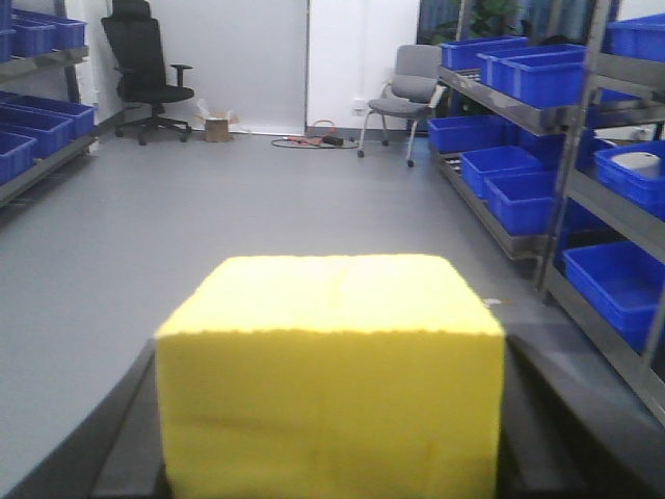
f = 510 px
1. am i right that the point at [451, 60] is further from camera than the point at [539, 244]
Yes
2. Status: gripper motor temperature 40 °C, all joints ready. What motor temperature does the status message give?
The gripper motor temperature is 40 °C.
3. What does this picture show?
A yellow block is close to the camera in a room with a grey floor, shelves of blue bins along the sides and chairs at the back.
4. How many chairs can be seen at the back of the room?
Two chairs.
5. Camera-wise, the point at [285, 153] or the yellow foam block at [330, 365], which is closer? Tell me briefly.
Should be the yellow foam block at [330, 365].
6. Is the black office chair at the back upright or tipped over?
The black office chair is upright.
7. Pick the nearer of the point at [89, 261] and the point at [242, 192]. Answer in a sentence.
The point at [89, 261] is closer.
